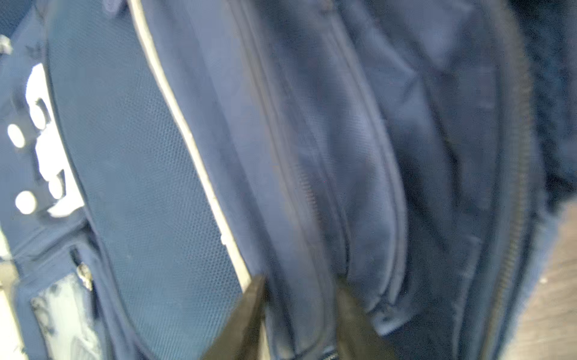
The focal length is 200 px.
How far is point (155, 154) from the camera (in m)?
0.108
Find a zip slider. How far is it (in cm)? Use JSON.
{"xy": [83, 271], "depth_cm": 16.9}
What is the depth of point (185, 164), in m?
0.102
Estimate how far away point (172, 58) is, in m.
0.090
